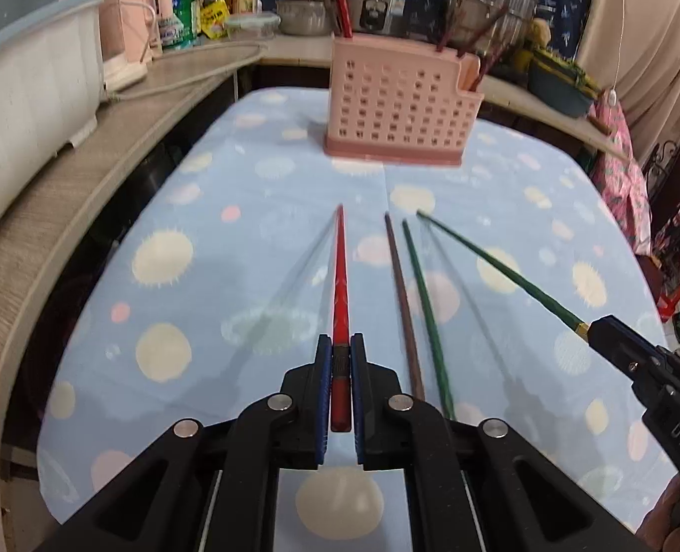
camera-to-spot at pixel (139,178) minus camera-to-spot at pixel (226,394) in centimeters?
Depth difference is 24.7 centimeters.
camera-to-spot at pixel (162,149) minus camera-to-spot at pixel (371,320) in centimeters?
Depth difference is 23.0 centimeters.
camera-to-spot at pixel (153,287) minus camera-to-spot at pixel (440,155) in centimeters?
Depth difference is -13.3 centimeters.
